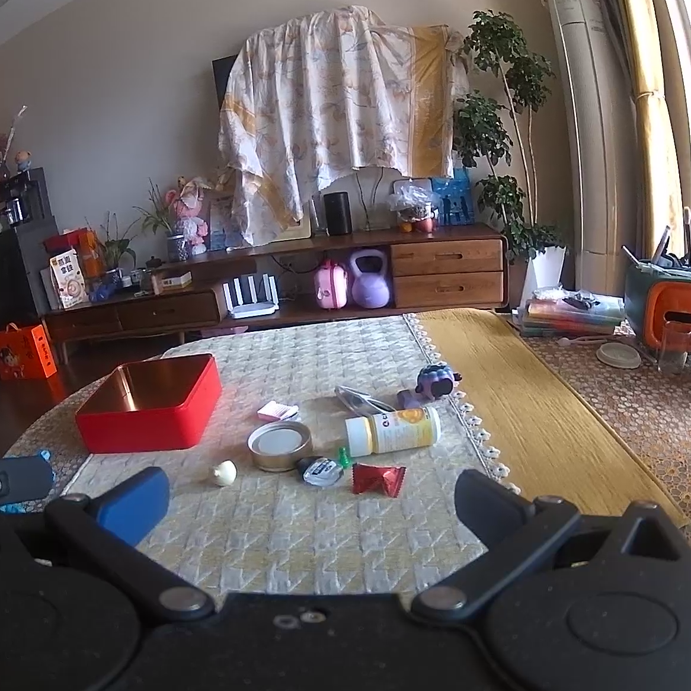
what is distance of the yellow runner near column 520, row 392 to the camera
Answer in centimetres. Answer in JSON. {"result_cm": 57.1}
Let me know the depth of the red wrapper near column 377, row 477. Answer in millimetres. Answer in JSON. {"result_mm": 432}
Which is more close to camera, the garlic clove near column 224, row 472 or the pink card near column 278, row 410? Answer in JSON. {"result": "garlic clove"}
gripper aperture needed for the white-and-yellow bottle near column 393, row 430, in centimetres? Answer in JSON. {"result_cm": 4.4}
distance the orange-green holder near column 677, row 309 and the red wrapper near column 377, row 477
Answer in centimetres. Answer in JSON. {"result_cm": 57.0}
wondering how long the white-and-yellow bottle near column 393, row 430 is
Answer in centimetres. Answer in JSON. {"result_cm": 10.5}
